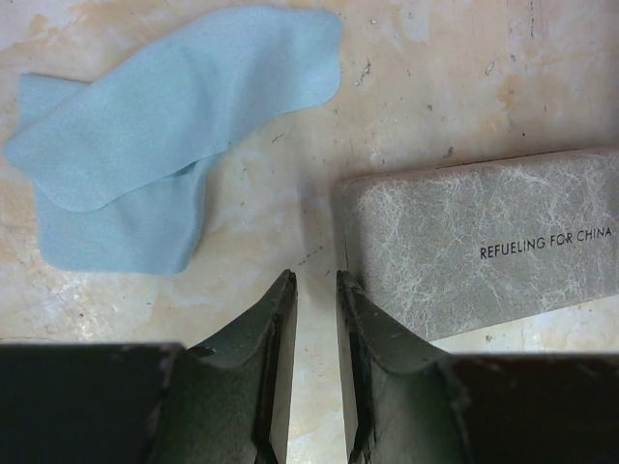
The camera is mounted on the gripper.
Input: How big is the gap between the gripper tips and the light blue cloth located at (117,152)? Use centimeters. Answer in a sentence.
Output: The straight-line distance between the gripper tips and the light blue cloth is 8.8 centimeters.
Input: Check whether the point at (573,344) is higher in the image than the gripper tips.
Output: No.
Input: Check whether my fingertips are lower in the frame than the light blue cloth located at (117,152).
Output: Yes.
